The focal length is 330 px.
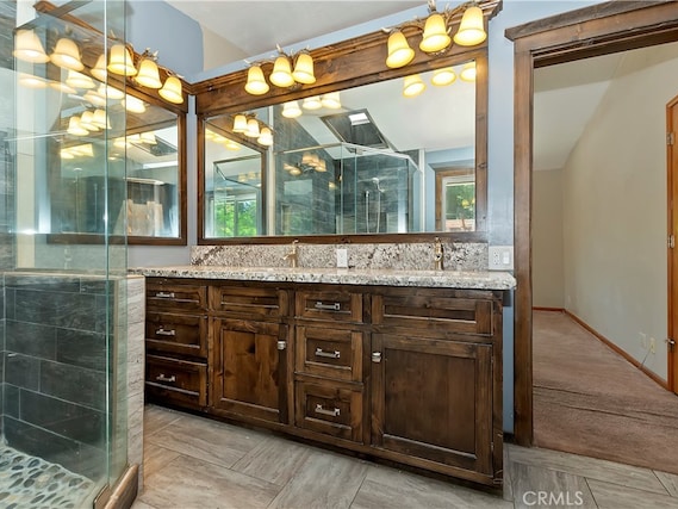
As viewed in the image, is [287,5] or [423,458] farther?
[287,5]

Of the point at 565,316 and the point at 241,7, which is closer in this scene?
the point at 241,7

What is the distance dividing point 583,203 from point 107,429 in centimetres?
569

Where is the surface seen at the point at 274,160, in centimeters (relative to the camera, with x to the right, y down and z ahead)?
(-48, -70, 247)

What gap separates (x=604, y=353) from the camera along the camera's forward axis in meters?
3.34

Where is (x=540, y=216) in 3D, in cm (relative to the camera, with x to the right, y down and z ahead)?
(377, -71, 621)

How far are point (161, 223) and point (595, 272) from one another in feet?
16.1

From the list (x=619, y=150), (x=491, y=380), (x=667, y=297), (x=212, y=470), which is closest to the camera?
(x=491, y=380)

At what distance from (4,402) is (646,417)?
3587 millimetres

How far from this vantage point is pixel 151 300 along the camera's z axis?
2.06 meters

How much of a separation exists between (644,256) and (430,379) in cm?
275

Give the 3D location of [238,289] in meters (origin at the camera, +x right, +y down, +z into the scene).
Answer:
(-0.54, 0.19, 1.79)

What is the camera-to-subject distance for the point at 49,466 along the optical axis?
1488 millimetres

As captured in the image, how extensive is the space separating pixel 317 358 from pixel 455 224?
1.08 metres

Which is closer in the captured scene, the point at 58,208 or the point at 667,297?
the point at 58,208

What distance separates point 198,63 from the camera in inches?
109

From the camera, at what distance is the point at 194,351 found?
193 cm

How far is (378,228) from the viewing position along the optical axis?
2135 millimetres

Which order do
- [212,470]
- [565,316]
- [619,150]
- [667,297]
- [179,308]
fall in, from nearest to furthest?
[212,470] → [179,308] → [667,297] → [619,150] → [565,316]

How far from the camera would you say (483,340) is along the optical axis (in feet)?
4.27

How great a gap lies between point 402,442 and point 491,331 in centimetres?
62

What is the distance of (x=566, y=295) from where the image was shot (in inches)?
229

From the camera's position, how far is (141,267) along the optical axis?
7.36 ft
